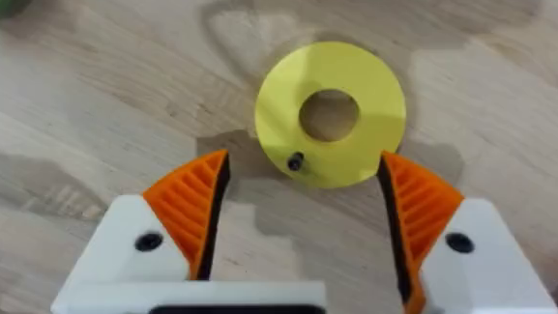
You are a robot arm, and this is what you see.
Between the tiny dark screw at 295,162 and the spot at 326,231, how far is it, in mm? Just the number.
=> 70
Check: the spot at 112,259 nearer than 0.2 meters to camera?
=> Yes
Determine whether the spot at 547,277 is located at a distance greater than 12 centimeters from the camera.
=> Yes
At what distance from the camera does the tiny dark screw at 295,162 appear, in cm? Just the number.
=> 21.6
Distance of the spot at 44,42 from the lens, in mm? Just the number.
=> 227
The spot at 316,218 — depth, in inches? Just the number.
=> 10.0
